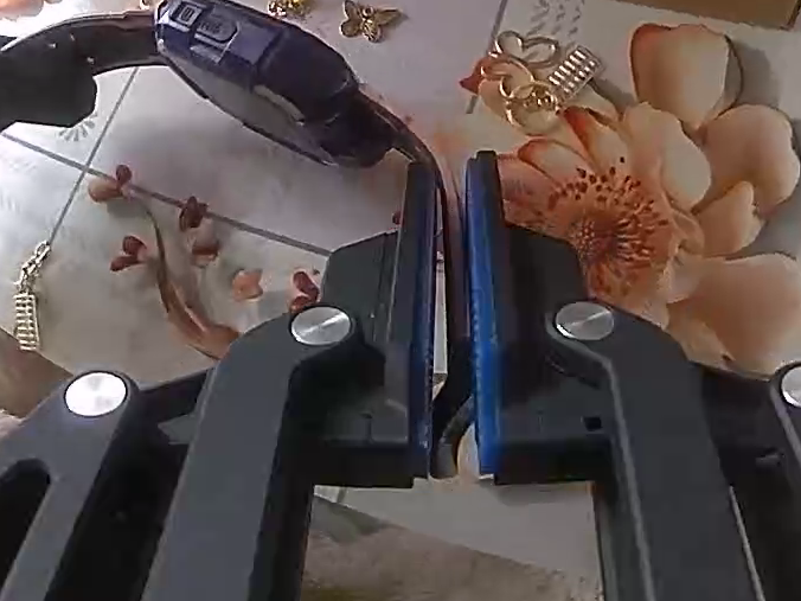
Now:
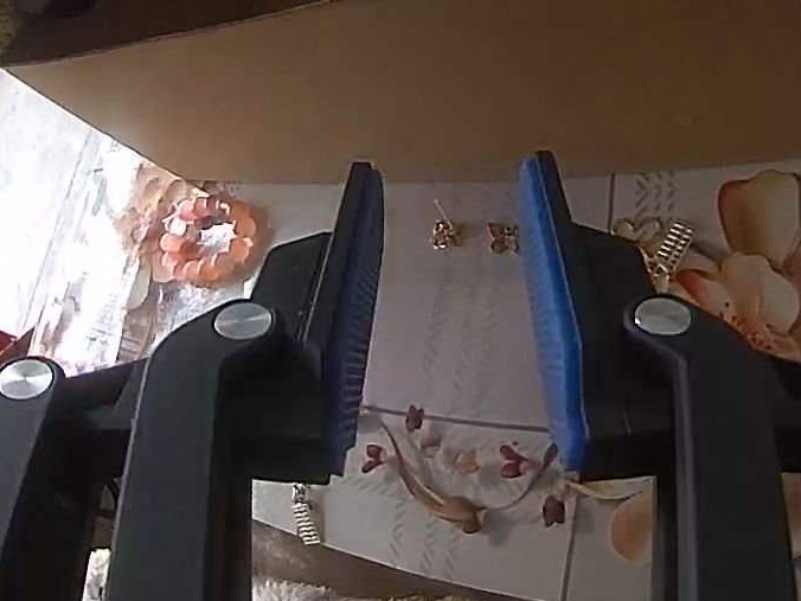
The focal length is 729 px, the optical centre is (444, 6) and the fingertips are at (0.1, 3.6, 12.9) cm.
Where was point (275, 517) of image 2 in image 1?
out of view
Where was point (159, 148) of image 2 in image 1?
out of view
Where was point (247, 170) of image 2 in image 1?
out of view
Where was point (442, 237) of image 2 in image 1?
[283, 3]
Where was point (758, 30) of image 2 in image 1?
out of view
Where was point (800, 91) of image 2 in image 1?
out of view
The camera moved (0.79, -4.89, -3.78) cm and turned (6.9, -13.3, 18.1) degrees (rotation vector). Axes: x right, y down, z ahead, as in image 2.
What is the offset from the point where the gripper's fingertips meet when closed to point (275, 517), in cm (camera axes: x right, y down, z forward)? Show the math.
In image 1: out of view, so can't triangulate
Estimated depth ≈ 20.7 cm
Right of the camera ≈ -6.0 cm
Down from the camera ≈ 18.1 cm
From the fingertips = (right, down, depth) - fingertips = (-6.0, 18.1, 20.7) - (0.1, 3.6, 12.9) = (-6.1, 14.5, 7.8) cm
Would closing now pinch that exact spot? no
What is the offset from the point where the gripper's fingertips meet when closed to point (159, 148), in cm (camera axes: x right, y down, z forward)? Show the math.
In image 1: out of view, so can't triangulate
Estimated depth ≈ 30.2 cm
Right of the camera ≈ -12.6 cm
Down from the camera ≈ 6.3 cm
From the fingertips = (right, down, depth) - fingertips = (-12.6, 6.3, 30.2) - (0.1, 3.6, 12.9) = (-12.7, 2.7, 17.3) cm
Would closing now pinch that exact spot? no
